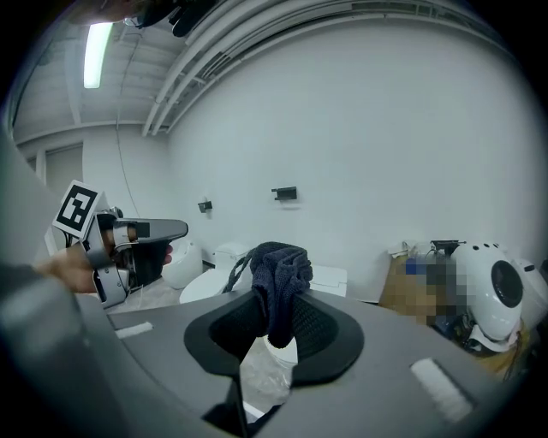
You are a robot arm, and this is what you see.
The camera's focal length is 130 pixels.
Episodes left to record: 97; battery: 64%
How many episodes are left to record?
97 episodes
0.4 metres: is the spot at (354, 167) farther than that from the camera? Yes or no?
Yes
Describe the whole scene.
A wide-angle view shows a gripper with dark jaws holding a dark, bunched-up cloth in a room with plain pale walls. On the left, a hand is near another gripper device with a black-and-white square marker on it. Toilet-like white fixtures stand along the wall, pipes run across the ceiling, and rounded white objects and clutter sit on the right.
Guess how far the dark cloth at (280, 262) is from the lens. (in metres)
0.099 metres
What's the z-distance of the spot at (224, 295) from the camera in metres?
0.083 metres
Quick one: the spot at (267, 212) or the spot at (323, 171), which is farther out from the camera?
The spot at (267, 212)
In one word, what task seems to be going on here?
Cleaning
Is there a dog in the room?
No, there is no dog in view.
